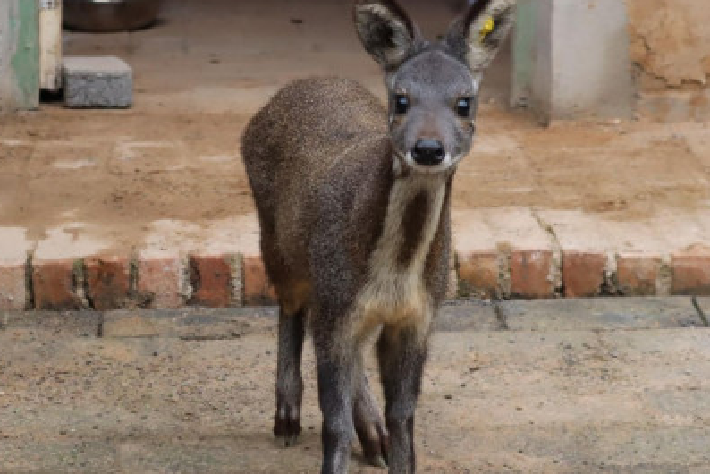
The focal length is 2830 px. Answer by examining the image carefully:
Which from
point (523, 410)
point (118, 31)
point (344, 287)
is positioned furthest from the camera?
point (118, 31)

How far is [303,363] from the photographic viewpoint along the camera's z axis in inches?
371

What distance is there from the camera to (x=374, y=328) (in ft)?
24.6

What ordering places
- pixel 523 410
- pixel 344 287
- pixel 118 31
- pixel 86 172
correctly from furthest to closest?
pixel 118 31 → pixel 86 172 → pixel 523 410 → pixel 344 287

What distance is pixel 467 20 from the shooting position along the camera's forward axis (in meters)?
7.23

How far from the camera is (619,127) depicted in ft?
42.1

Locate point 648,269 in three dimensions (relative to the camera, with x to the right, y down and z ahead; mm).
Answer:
(1060, 116, 10232)

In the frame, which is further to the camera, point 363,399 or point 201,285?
point 201,285

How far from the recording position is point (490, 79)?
47.2ft

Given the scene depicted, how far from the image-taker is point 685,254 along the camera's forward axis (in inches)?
403

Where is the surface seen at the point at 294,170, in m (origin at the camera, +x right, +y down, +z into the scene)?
(-0.18, -0.19, 8.14)

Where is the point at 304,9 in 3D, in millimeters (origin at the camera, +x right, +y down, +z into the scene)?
(-308, -1396, 17340)

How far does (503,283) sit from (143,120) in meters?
3.20

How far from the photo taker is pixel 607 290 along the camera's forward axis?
10.3m

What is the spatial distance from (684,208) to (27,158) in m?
2.82

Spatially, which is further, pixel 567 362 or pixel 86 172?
pixel 86 172

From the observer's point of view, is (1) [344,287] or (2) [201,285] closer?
(1) [344,287]

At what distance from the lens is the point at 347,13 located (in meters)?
17.0

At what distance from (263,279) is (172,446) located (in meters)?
1.86

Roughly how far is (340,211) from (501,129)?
5366 millimetres

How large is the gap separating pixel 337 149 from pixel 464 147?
40.3 inches

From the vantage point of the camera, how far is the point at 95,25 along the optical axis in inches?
636

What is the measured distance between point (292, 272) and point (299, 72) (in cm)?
659
